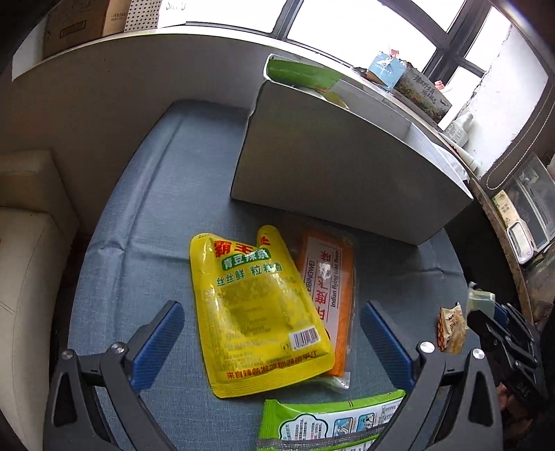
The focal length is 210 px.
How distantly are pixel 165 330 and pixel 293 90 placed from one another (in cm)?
15.8

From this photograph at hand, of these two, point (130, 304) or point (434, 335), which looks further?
point (434, 335)

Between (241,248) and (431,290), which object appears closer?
(241,248)

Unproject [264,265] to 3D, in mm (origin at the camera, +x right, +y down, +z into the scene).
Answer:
(-6, 17, 145)

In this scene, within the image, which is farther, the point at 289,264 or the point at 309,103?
the point at 289,264

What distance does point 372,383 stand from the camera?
0.14 metres

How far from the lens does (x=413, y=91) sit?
50.4cm

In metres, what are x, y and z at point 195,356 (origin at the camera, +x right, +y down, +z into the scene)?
(-0.053, 0.078, 0.122)

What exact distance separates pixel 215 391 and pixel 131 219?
0.15m

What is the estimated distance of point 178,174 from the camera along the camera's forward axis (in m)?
0.20

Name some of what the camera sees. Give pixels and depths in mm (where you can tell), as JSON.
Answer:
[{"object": "beige seat", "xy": [24, 260]}, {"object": "yellow pouch", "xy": [253, 308], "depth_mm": 135}, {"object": "orange snack pack", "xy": [330, 288], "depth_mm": 170}, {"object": "blue table", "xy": [138, 243], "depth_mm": 148}, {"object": "green pack", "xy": [332, 421]}, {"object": "white box", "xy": [343, 173], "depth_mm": 174}]

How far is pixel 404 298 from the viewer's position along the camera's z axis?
0.21 metres

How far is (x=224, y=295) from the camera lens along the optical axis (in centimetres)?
13.9

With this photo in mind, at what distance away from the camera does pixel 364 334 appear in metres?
0.17

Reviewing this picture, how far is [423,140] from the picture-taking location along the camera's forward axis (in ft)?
0.90

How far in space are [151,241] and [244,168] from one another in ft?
0.33

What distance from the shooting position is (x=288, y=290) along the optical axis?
141mm

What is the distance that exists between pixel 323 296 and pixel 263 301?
54 mm
